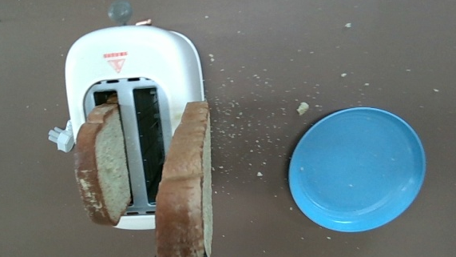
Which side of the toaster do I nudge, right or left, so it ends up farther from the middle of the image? right
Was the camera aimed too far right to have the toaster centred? yes
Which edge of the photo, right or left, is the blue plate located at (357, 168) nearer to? right
